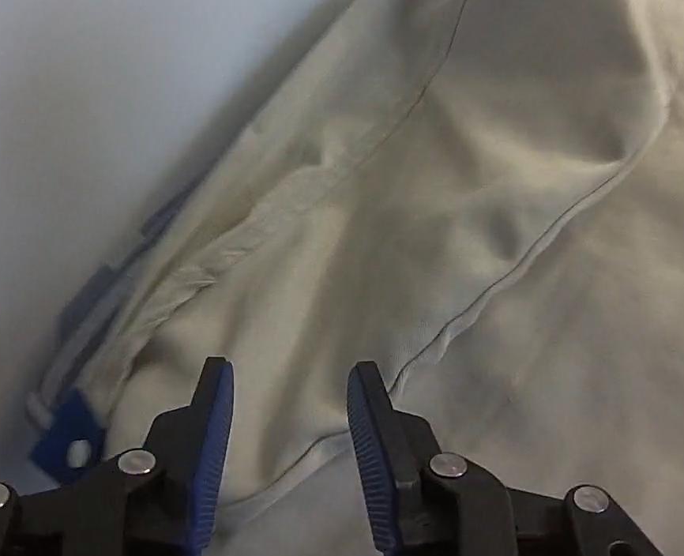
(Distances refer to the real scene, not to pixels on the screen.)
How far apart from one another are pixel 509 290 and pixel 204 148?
0.633ft

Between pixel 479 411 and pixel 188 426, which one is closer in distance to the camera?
pixel 188 426

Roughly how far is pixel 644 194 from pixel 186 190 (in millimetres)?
224

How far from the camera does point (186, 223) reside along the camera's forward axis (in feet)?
0.777

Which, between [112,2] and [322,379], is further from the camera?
[112,2]

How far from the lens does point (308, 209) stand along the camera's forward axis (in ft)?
0.699

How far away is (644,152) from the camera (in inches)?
5.88

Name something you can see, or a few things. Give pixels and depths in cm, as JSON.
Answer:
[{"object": "jacket", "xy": [516, 186], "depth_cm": 17.8}]

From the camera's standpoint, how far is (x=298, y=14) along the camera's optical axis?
302mm

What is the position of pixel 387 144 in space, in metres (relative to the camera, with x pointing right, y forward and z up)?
(0.021, 0.214, 0.060)

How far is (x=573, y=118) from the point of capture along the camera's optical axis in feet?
0.582

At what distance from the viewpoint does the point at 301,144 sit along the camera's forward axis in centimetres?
23.5

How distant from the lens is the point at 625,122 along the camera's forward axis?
0.157m

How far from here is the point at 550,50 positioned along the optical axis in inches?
7.42

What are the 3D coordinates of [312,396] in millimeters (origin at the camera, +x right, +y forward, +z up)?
(-10, 172, -43)

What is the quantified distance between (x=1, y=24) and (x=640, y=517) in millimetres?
341

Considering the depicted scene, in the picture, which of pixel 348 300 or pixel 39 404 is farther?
pixel 39 404

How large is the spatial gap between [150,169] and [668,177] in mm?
292
